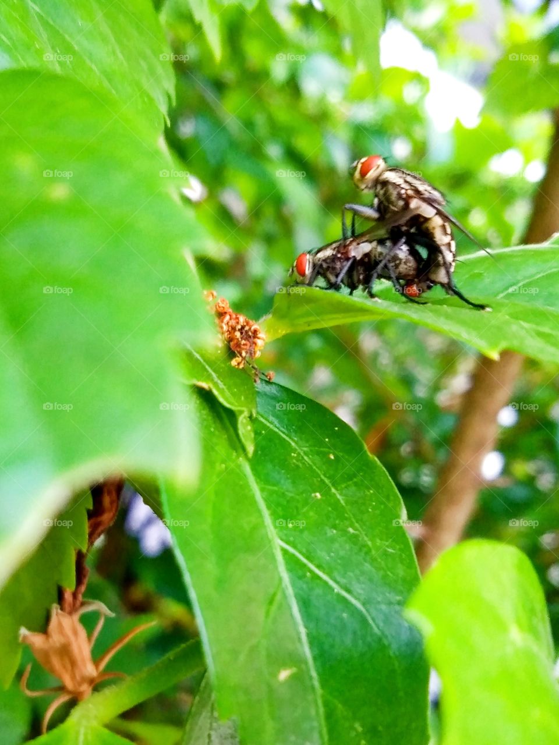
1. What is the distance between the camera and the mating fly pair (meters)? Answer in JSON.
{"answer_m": 0.066}
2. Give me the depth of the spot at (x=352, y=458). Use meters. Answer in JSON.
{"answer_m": 0.054}
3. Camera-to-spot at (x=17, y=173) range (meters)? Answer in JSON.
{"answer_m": 0.040}
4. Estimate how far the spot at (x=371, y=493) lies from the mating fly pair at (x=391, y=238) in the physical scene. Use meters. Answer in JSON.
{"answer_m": 0.020}
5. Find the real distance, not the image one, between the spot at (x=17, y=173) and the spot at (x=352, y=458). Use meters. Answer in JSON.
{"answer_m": 0.024}
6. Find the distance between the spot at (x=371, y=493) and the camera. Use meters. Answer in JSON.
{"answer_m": 0.053}
